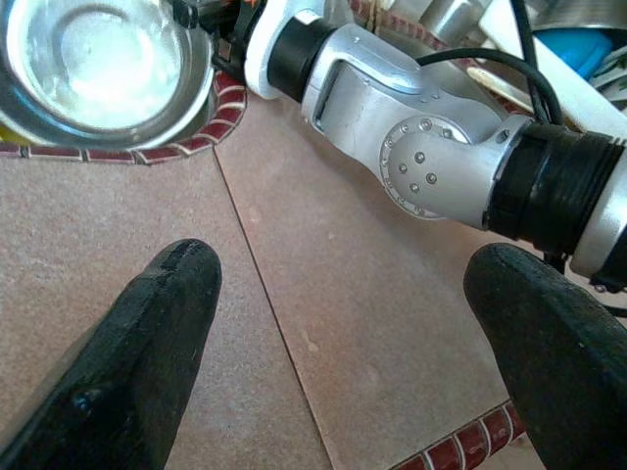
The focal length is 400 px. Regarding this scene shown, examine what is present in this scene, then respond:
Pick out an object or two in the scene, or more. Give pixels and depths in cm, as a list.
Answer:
- bowl (97, 68): 19.8 cm

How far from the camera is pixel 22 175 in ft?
0.42

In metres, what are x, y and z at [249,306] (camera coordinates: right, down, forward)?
(-0.024, 0.026, 0.142)

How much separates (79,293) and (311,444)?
0.08 metres

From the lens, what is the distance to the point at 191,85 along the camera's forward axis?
8.72 inches

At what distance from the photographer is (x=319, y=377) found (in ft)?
0.46

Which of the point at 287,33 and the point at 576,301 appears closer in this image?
the point at 576,301

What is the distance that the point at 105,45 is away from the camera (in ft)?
0.64

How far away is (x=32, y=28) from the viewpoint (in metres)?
0.18

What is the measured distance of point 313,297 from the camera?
0.16 m

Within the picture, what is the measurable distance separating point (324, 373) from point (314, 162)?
0.11m

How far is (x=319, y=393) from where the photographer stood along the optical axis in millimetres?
136

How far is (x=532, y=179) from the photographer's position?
15.7 cm

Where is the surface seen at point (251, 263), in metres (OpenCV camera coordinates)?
(-0.026, 0.011, 0.154)

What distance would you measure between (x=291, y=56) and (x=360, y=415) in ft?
0.56

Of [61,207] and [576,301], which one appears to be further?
[61,207]

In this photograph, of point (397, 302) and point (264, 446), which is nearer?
point (264, 446)

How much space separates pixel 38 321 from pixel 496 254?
0.12 meters
